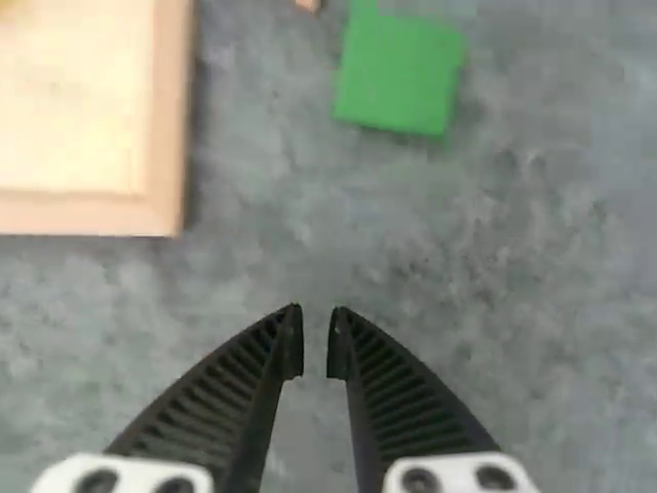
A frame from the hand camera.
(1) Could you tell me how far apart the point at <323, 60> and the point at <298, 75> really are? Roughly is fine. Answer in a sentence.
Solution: Going straight from the point at <323, 60> to the point at <298, 75> covers 10 mm.
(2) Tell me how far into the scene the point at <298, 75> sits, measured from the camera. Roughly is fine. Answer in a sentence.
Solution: The camera's distance to the point at <298, 75> comes out to 145 mm.
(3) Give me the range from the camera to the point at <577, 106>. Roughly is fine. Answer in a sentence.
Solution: Along the camera's viewing axis, the point at <577, 106> is 159 mm out.
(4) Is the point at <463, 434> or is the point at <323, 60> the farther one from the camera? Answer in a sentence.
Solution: Comparing the point at <323, 60> and the point at <463, 434>, the more distant object is the point at <323, 60>.
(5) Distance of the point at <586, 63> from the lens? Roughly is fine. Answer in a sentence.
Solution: The picture puts the point at <586, 63> at a depth of 160 mm.
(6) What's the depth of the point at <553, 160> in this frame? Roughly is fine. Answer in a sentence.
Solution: The estimated depth of the point at <553, 160> from the camera is 159 mm.
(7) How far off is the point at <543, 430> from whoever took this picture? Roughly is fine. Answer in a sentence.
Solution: Looking through the camera, the point at <543, 430> is about 160 mm away.
